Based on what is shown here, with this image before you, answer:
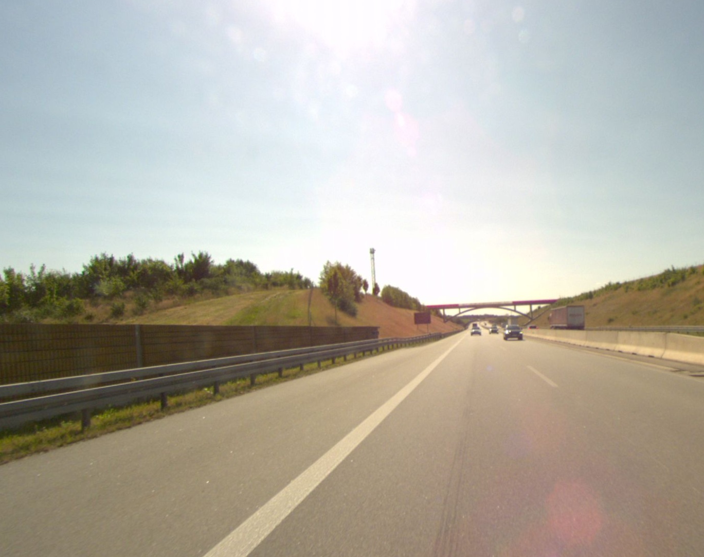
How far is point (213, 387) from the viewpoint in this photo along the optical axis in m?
13.1

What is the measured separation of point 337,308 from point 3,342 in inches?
1642

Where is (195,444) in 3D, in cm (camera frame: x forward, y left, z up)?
(778, 224, -256)

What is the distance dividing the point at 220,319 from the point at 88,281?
2521cm

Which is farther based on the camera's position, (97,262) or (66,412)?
(97,262)

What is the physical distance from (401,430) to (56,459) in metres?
4.79

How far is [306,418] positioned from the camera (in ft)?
30.6

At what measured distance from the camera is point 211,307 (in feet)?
180

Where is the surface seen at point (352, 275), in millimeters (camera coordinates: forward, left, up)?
(75728, -952, 320)

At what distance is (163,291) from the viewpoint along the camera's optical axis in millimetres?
58796

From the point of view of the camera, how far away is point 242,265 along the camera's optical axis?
287 ft

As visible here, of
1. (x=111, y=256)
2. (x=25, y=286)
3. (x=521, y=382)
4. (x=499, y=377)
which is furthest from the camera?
(x=111, y=256)

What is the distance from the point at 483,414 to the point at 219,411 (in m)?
5.87

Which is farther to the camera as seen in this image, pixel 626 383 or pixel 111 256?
pixel 111 256

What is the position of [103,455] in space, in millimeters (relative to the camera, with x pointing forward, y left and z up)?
(7615, 3368, -2570)

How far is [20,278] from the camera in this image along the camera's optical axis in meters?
57.4

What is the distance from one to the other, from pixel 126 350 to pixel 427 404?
7.25 metres

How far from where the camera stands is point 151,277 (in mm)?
69559

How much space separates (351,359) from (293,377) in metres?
9.10

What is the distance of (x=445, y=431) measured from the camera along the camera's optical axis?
7.09 meters

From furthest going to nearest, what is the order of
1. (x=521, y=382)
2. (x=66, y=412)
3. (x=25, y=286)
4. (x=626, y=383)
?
(x=25, y=286)
(x=521, y=382)
(x=626, y=383)
(x=66, y=412)

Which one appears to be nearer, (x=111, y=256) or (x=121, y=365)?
(x=121, y=365)

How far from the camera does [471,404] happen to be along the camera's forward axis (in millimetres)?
9222
